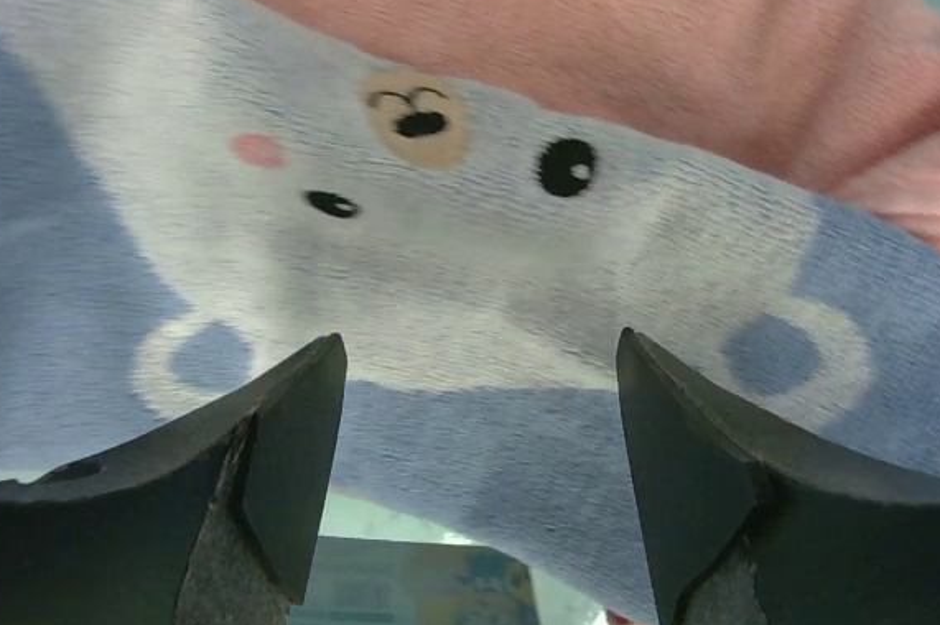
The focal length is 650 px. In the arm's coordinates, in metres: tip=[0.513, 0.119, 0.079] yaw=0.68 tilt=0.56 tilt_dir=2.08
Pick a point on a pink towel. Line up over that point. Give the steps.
Pink towel: at (642, 18)
Going straight down, the gripper lands at: (466, 293)
Error right in the image ≈ 0.043 m
Error up in the image ≈ 0.072 m
Image right, in the arm's axes = (cos(yaw), sin(yaw)) = (cos(0.68), sin(0.68)) = (0.778, 0.629)
Image up, in the arm's axes = (-sin(yaw), cos(yaw)) = (-0.629, 0.778)
Move = error right × image right + error up × image up = 0.043 × (0.778, 0.629) + 0.072 × (-0.629, 0.778) = (-0.012, 0.083) m
Goal = tip + move = (0.513, 0.119) + (-0.012, 0.083) = (0.501, 0.202) m
Length of the move = √((-0.012)² + 0.083²) = 0.084 m
Already lined up (within 0.02 m)? 0.084 ≥ 0.02, so no
